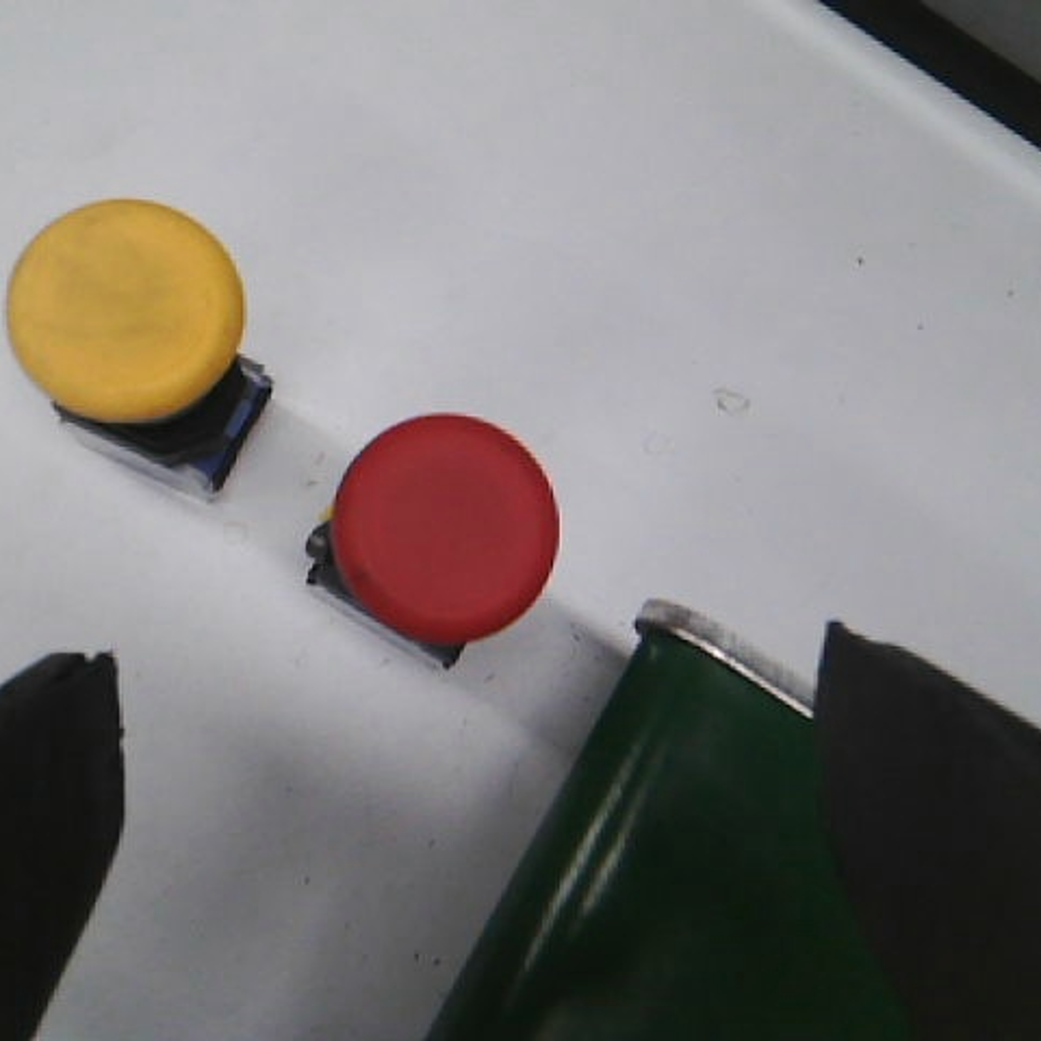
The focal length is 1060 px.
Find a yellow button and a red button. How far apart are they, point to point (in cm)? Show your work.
Yellow button: pixel (126, 293), depth ≈ 17.8 cm
Red button: pixel (445, 519), depth ≈ 17.7 cm
Gap across the image ≈ 6.5 cm
Depth gap = 17.8 − 17.7 = 0.1 cm
Distance = √(gap across the image² + depth gap²) = √(6.5² + 0.1²) = 6.5 cm
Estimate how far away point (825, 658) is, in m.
0.114
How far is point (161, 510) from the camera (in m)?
0.244
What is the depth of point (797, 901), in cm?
17.8
